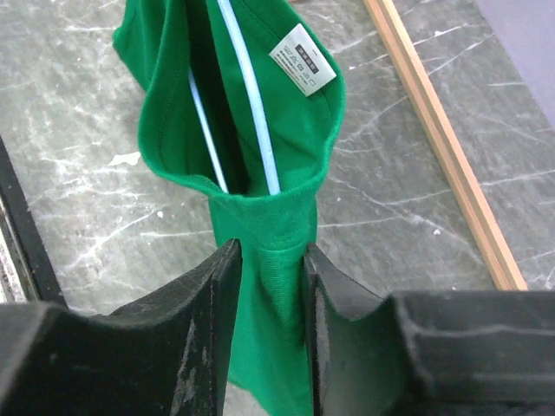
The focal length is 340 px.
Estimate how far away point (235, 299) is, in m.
0.147
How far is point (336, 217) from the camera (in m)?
0.443
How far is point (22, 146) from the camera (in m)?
0.412
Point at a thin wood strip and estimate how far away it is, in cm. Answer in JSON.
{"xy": [496, 253], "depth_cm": 42.7}
